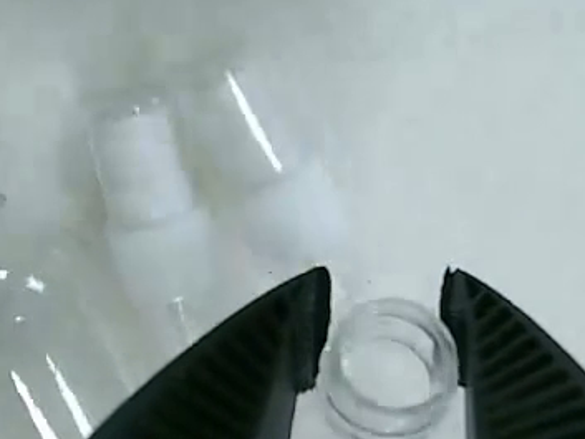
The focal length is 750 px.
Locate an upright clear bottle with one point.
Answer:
(386, 371)

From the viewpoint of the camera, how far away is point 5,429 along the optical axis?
0.186m

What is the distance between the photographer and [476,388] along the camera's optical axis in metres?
0.106

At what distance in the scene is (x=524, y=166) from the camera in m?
0.179

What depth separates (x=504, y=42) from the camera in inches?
6.68

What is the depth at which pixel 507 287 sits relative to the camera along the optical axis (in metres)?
0.189

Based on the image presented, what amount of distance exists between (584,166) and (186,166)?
9.6cm

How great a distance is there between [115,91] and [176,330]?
5.7cm

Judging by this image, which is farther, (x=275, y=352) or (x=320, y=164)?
(x=320, y=164)

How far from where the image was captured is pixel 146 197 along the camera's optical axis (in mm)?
171

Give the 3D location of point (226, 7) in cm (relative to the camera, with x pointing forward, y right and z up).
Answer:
(16.2, -1.4, 4.5)

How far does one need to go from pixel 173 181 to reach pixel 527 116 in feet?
0.277

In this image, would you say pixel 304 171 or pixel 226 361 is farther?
pixel 304 171

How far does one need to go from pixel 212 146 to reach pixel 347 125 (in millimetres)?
31

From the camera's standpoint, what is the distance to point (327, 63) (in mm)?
167

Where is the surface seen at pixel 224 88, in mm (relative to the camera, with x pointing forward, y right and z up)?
(167, -15, 29)

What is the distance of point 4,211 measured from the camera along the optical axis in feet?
0.559
